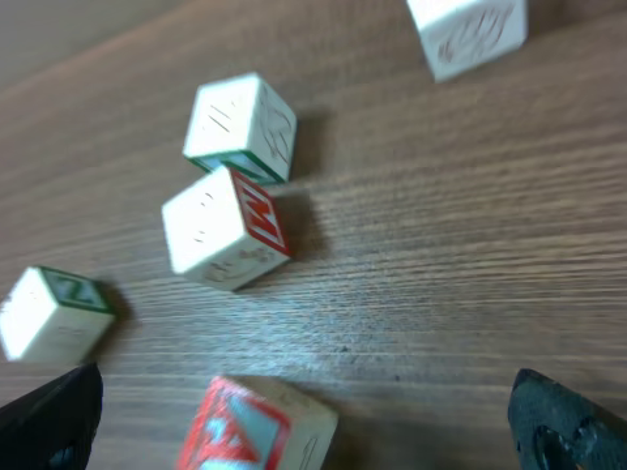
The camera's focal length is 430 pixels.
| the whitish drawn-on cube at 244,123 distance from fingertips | 96mm |
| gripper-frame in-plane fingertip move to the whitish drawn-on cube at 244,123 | 22mm to the left, 44mm up |
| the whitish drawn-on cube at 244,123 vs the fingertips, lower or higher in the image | higher |
